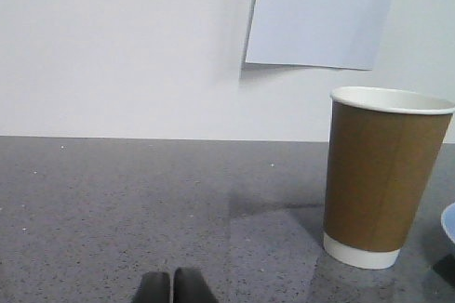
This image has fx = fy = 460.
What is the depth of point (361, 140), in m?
0.332
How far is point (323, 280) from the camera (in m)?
0.353
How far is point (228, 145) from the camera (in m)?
0.688
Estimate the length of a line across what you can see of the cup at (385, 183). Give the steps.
True size ≈ 14.3 cm
Endpoints: (377, 268), (395, 90)
Apparent size = sqrt((395 - 377)^2 + (268 - 90)^2) = 179 px
